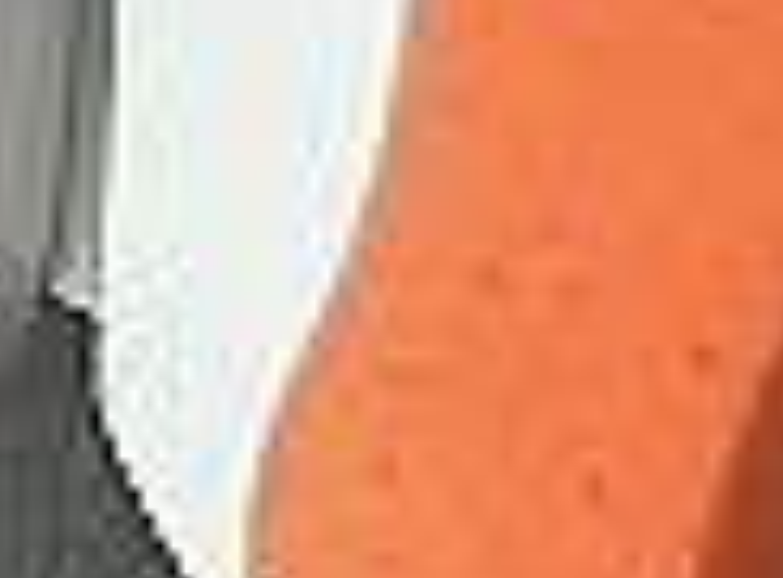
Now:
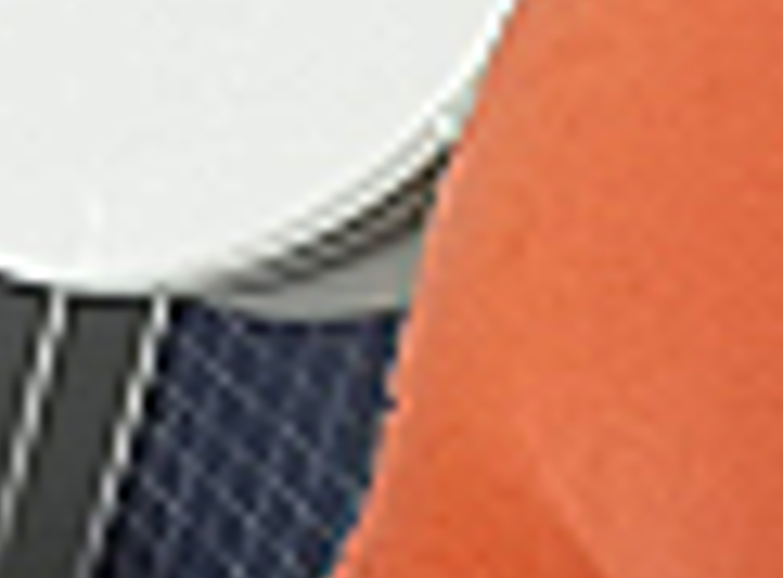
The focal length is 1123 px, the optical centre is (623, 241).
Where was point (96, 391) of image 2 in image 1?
out of view
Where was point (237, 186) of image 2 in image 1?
out of view
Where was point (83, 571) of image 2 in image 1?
out of view
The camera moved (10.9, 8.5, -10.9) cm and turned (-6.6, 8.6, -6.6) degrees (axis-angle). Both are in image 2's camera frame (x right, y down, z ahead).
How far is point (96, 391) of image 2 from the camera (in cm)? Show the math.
Same point in image 1: out of view, so can't triangulate
Estimated depth ≈ 110.3 cm
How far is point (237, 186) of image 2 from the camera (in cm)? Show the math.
Same point in image 1: out of view, so can't triangulate
Estimated depth ≈ 33.7 cm
